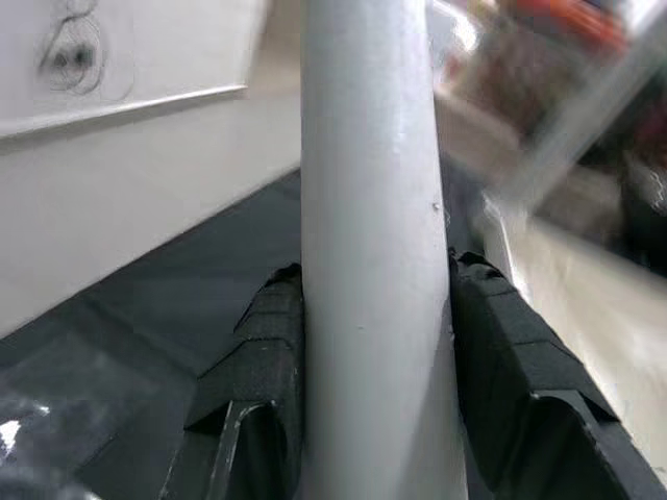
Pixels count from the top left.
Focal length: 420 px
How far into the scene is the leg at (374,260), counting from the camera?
Approx. 7.8 cm
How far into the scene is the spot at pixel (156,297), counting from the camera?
Approx. 27.1 cm
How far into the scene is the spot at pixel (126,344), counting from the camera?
Approx. 23.8 cm
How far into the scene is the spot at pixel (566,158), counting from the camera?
Approx. 42.1 cm
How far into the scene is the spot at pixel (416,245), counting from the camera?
Approx. 8.1 cm
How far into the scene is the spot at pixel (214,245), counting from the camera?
Approx. 33.4 cm
